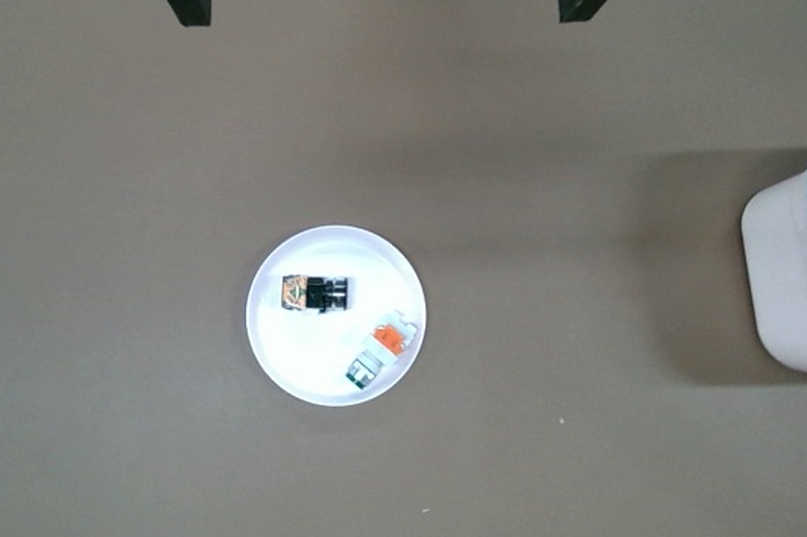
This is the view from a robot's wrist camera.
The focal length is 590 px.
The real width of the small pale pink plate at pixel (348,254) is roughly 185 mm.
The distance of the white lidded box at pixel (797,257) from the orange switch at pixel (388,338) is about 390 mm.
